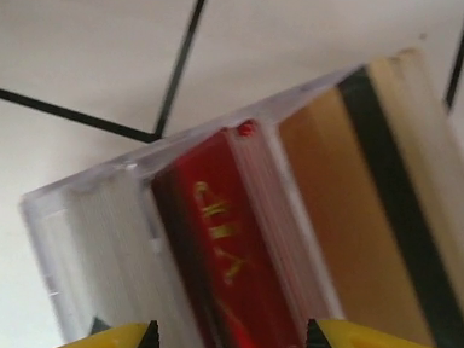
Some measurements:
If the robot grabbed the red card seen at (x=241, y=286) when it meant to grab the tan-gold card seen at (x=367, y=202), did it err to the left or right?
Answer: left
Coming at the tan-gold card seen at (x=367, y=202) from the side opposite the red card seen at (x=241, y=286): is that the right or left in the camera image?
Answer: right
